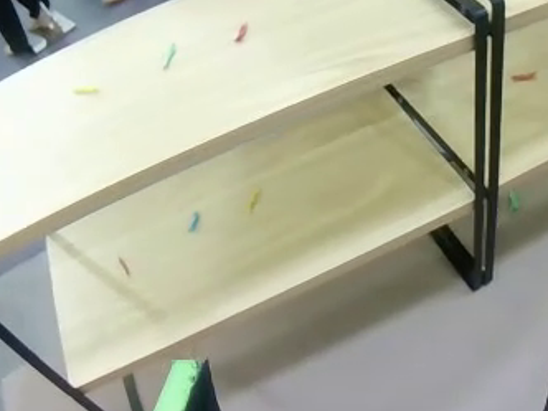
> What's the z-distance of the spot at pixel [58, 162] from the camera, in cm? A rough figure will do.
It's 40 cm away.
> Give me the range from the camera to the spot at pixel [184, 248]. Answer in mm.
Approximately 559 mm.
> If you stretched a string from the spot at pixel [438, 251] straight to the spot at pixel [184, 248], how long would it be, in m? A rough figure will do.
0.29 m or so.
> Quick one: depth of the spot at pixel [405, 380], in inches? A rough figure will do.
The camera is 23 in from the spot at pixel [405, 380].
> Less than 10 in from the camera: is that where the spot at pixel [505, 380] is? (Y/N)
N
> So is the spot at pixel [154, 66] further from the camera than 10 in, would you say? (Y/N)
Y
